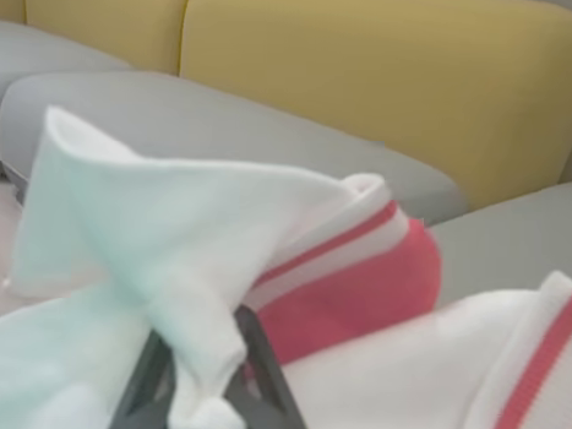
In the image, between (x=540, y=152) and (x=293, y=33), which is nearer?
(x=540, y=152)

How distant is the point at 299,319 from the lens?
0.356 feet

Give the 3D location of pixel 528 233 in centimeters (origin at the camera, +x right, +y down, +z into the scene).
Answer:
(36.1, 2.9, 94.2)

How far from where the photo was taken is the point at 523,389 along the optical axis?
9.6 centimetres

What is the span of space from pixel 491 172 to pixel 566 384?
49.21 inches

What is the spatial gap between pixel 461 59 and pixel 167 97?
2.196 ft

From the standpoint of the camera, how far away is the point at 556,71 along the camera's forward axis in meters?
1.248

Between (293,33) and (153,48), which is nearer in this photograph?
(293,33)

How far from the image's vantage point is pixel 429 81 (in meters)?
1.352

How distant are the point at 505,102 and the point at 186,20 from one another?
3.555ft

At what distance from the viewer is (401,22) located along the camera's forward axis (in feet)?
4.570

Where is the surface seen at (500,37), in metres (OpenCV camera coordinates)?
(0.420, -0.350, 1.255)

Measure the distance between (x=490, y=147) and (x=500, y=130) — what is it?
38 millimetres

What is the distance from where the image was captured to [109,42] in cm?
219.2

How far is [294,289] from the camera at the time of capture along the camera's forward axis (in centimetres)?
10.7

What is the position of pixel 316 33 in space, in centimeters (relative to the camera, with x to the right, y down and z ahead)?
(7.2, -45.5, 155.5)

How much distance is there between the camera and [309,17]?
1.568 metres

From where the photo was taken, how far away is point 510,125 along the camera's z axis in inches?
49.45

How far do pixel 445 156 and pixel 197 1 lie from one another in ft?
3.174

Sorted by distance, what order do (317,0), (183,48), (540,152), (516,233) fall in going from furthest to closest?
(183,48), (317,0), (540,152), (516,233)

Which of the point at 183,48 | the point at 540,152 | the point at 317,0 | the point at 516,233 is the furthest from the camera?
the point at 183,48

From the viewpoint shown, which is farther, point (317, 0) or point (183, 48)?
point (183, 48)

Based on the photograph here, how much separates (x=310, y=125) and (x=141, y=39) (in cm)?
93.8
